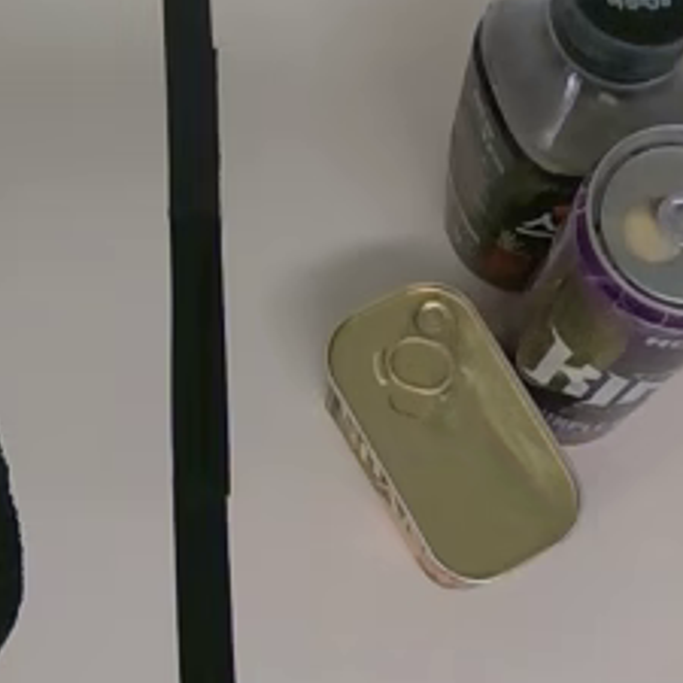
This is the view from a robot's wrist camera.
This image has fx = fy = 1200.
Input: Find the depth of the tin.
Output: 396 mm
Input: Could you tell me the width of the tin?
Output: 60 mm
Input: how long is the tin
Output: 99 mm
